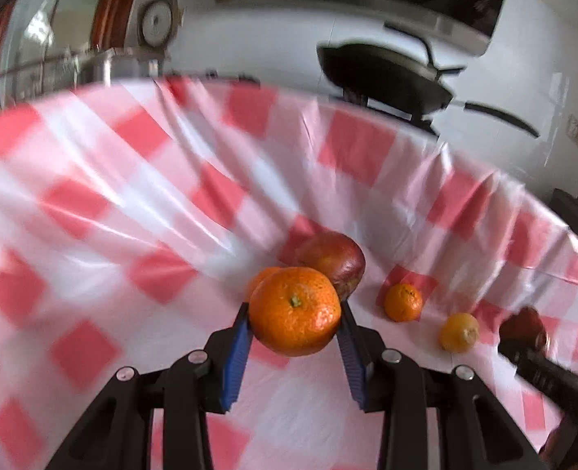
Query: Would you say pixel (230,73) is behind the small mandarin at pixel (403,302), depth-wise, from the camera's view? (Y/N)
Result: Y
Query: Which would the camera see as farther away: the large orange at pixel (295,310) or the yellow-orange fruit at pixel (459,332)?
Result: The yellow-orange fruit
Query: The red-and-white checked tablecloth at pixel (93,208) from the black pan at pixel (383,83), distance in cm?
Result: 46.1 cm
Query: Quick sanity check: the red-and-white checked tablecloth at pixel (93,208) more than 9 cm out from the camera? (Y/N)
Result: Y
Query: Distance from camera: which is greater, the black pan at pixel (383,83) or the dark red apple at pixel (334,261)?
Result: The black pan
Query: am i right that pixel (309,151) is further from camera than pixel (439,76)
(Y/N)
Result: N
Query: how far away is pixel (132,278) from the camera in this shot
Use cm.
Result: 20.3 cm
